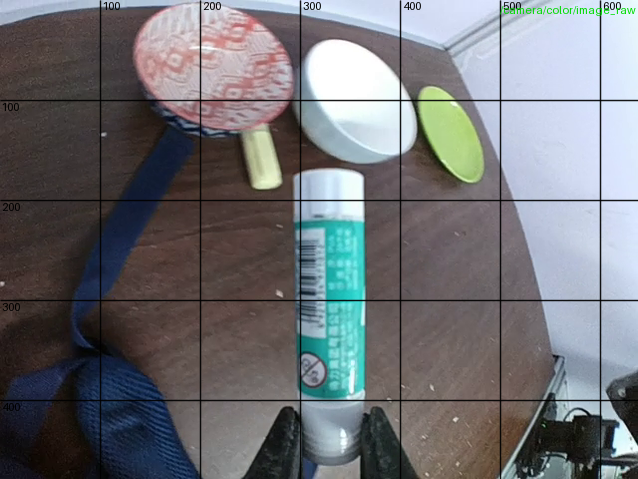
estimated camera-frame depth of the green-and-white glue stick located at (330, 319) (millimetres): 84
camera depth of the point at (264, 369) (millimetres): 233
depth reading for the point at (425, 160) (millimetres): 407
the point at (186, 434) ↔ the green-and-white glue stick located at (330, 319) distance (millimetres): 177
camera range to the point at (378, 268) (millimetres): 318
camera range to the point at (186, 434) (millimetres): 189
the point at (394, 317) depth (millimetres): 319
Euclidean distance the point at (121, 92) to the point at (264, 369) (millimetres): 237
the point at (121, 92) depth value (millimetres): 203
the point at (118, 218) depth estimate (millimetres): 191
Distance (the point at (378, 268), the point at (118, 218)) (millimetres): 229
